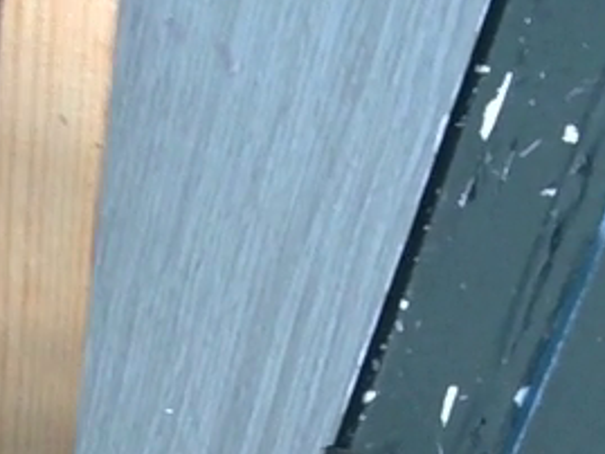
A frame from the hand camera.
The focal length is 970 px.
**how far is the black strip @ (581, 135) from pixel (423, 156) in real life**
I'd say 2.0 in.

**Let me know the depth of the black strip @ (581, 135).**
The camera is 12.2 in from the black strip @ (581, 135).

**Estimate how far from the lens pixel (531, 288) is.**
It's roughly 12.6 in from the lens.

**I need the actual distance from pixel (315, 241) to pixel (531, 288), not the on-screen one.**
The distance is about 3.1 in.

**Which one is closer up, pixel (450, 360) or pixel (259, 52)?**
Going with pixel (259, 52).

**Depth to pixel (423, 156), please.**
I'd say 11.3 in.

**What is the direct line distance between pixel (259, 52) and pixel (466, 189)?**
Best guess: 3.1 in.

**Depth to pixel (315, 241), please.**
Pixel (315, 241) sits about 11.0 in away.

